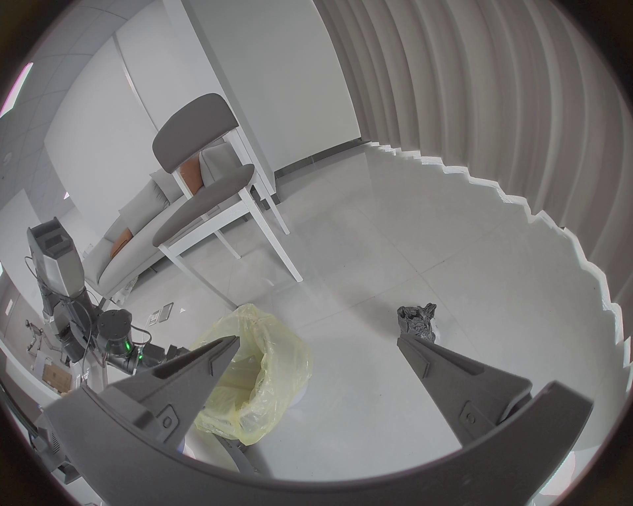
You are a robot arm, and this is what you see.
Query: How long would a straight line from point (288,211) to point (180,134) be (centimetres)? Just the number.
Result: 80.8
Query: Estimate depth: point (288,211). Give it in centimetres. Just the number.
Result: 119.4
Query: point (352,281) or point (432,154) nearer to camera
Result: point (352,281)
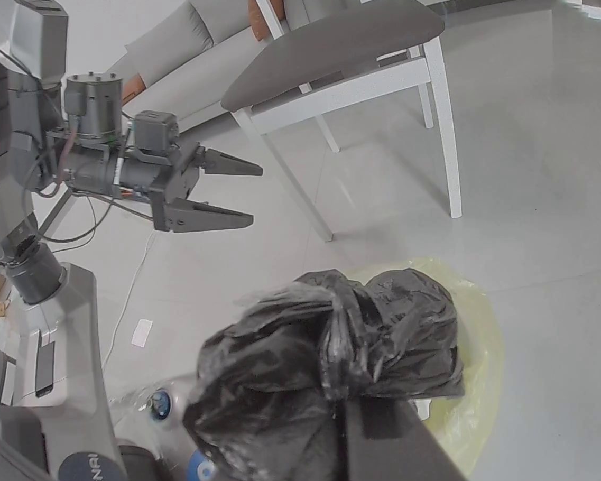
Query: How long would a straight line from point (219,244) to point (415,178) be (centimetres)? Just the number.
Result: 67.9
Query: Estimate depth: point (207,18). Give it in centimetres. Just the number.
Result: 136.5
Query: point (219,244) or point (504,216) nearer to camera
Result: point (504,216)
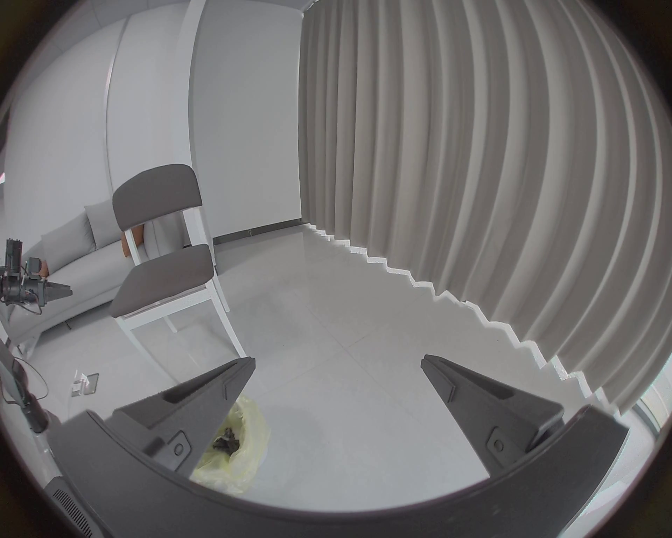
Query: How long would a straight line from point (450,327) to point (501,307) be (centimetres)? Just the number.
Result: 31.4
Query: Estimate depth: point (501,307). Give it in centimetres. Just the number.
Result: 76.3
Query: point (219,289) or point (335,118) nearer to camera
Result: point (219,289)
